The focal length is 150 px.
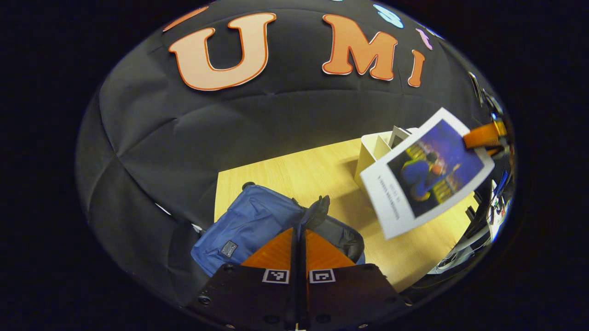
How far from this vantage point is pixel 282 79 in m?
0.38

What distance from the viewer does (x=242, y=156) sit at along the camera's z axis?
62.8cm

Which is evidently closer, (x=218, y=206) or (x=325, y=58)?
(x=325, y=58)

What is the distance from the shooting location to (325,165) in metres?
0.61

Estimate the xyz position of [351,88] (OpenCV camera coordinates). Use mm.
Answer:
(218, -341, 452)

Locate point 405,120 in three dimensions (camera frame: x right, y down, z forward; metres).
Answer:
(0.697, -0.339, 0.682)

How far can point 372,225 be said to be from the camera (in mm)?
393

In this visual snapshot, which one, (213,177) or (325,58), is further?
(213,177)

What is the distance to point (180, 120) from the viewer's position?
1.255ft

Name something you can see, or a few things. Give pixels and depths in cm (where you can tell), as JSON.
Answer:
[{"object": "wooden table", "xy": [322, 170], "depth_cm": 58.9}, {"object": "blue schoolbag", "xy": [251, 223], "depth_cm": 35.4}, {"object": "white bookshelf", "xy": [374, 151]}, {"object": "book", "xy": [428, 176]}]

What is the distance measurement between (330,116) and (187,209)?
0.85 metres

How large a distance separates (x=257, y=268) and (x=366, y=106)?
0.69 m

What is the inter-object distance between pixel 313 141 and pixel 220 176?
470 mm

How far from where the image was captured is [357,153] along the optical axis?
63.3cm

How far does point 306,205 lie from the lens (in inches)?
18.98

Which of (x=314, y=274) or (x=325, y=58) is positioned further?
(x=325, y=58)

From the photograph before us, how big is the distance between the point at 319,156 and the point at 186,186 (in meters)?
0.64

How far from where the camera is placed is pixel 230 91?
37.6 centimetres
